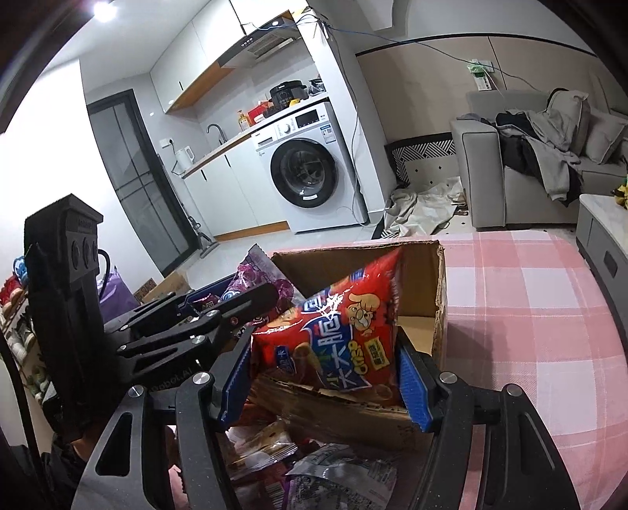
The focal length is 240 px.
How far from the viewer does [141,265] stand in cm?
162.3

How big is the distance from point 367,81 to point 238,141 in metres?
1.471

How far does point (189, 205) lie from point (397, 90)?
2873mm

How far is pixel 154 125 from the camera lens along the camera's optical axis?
6.850 ft

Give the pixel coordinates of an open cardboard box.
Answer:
[439, 298]

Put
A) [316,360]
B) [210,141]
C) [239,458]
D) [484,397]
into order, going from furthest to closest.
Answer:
[210,141] → [239,458] → [316,360] → [484,397]

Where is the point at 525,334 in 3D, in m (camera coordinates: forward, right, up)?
(0.232, 0.269, -0.087)

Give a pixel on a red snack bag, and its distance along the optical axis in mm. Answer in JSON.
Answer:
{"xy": [333, 322], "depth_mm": 96}

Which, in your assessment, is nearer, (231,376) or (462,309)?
(231,376)

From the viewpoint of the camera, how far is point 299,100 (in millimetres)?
1781

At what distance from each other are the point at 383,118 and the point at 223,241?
8.468 ft

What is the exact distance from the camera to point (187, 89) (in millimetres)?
1907

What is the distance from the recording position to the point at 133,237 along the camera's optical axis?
5.115 feet

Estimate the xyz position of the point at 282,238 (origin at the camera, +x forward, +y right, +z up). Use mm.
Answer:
(2553, -467, 346)

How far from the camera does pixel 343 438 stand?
209 millimetres

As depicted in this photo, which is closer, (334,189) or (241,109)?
(334,189)

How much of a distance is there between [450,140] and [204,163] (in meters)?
2.765

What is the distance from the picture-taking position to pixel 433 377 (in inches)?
2.95

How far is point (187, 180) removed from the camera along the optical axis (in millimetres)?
2669
